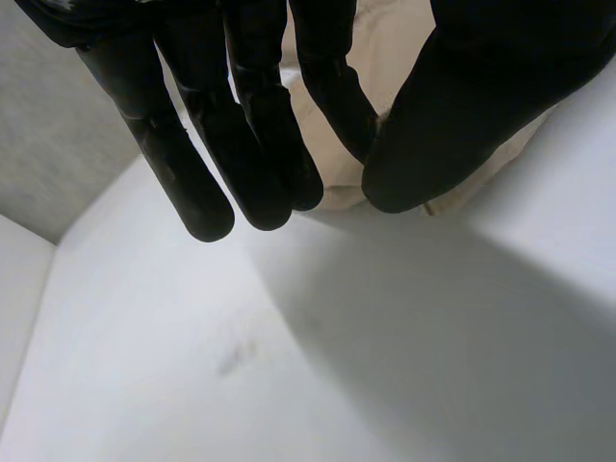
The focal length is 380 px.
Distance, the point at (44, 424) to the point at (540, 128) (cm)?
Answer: Best guess: 39.2 centimetres.
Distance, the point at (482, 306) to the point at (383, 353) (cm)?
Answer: Best guess: 4.3 centimetres.
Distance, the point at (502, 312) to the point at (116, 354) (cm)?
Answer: Best guess: 26.9 centimetres.
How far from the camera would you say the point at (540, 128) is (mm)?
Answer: Depth: 171 millimetres.
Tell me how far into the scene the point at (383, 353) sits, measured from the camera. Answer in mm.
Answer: It's roughly 154 millimetres from the lens.
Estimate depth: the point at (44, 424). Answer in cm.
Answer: Close to 29.6 centimetres.
